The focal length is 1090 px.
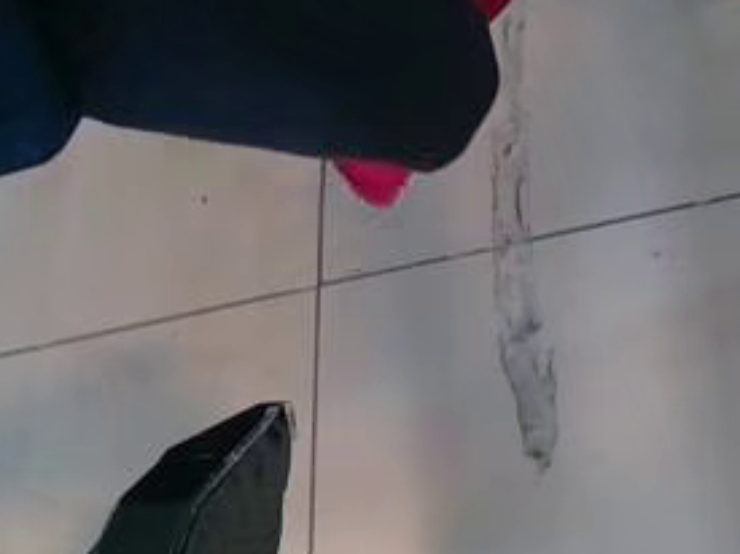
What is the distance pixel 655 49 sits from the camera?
874 millimetres

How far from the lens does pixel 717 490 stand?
712mm

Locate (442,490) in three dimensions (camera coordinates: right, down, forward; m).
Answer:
(0.056, 0.164, 0.819)

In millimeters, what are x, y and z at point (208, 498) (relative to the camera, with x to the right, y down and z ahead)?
(-13, 18, 88)

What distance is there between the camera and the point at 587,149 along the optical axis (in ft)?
2.853

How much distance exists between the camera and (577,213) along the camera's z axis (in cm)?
85.2

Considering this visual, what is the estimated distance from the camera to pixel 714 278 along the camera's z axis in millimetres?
771

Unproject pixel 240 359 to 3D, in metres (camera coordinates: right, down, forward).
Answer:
(-0.111, 0.073, 0.969)

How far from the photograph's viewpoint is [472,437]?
82.3 centimetres

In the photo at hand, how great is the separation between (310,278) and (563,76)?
28.2 centimetres

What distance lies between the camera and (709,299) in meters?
0.767

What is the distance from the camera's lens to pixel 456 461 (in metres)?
0.823

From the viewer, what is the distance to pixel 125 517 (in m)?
0.089

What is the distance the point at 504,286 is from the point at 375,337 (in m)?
0.120

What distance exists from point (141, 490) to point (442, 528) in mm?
736
